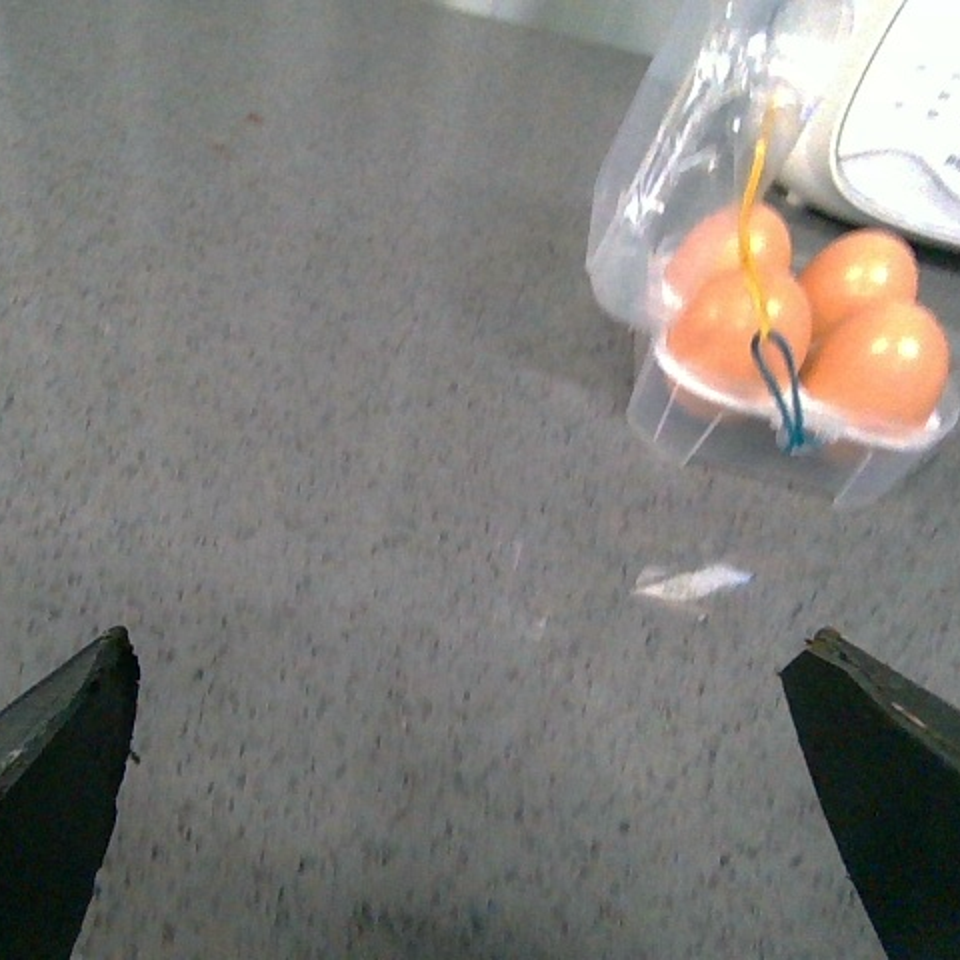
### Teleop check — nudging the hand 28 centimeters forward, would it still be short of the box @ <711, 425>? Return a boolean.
false

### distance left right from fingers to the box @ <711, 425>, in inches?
My estimate is 4 inches right.

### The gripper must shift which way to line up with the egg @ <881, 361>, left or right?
Right, I think.

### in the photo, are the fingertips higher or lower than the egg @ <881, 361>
In the photo, the fingertips appear lower than the egg @ <881, 361>.

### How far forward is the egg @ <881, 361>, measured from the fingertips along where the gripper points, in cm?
15 centimeters more.

